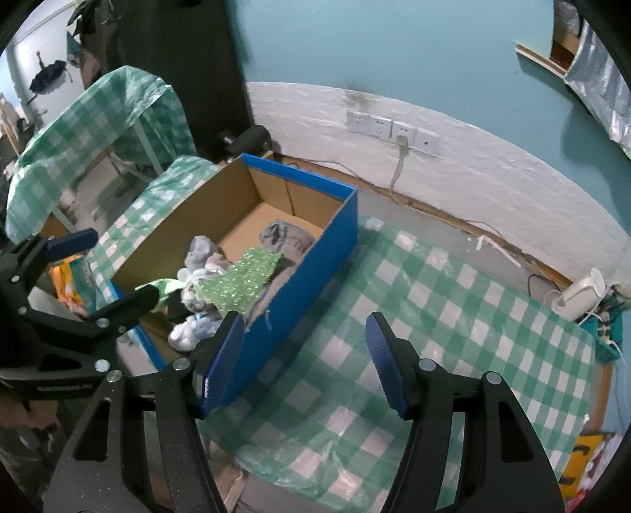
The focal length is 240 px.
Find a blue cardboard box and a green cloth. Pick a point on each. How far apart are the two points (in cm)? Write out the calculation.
Blue cardboard box: at (252, 193), depth ≈ 44.4 cm
Green cloth: at (233, 291), depth ≈ 26.1 cm
Difference across the image ≈ 15.9 cm
Depth difference = 44.4 − 26.1 = 18.3 cm
Straight-line distance = √(difference across the image² + depth difference²) = √(15.9² + 18.3²) = 24.2 cm
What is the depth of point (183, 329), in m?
0.285
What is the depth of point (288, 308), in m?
0.260
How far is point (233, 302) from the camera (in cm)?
25.4
